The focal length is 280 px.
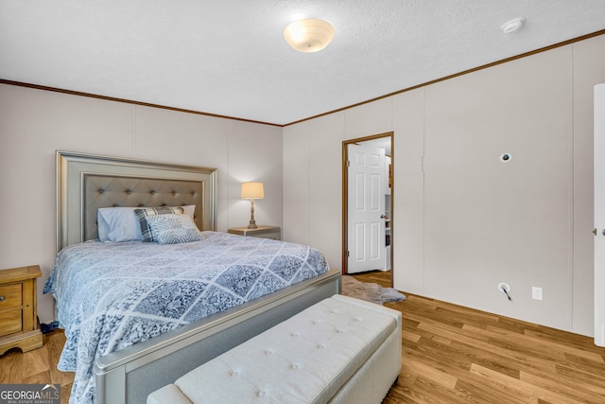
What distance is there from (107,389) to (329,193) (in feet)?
10.8

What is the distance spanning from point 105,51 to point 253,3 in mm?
1362

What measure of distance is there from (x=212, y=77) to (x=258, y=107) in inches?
38.1

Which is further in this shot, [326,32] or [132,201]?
[132,201]

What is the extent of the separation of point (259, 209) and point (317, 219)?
36.6 inches

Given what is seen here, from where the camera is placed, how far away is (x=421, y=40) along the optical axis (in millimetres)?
2129

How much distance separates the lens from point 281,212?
15.4 ft

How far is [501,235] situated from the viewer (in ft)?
8.36

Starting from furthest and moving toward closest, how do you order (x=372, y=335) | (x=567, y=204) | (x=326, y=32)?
1. (x=567, y=204)
2. (x=326, y=32)
3. (x=372, y=335)

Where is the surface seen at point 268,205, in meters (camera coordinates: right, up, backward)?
(-0.54, -0.06, -4.52)

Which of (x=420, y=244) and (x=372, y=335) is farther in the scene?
(x=420, y=244)

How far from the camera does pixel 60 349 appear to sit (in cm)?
218

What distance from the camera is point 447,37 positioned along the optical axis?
6.89 feet

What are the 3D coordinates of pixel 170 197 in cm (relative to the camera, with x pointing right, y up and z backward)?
(-161, 6, -341)

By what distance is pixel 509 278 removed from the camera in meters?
2.51

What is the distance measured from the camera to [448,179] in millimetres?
2871

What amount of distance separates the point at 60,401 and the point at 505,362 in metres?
2.75

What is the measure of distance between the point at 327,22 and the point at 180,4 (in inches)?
36.7

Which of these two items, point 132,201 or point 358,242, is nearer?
point 132,201

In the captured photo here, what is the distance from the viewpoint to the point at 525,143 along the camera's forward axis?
241 centimetres

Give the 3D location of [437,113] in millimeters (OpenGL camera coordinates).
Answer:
(1418, 936, -2938)

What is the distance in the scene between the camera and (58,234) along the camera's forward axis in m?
2.69

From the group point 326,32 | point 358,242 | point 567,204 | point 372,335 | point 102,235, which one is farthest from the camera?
point 358,242
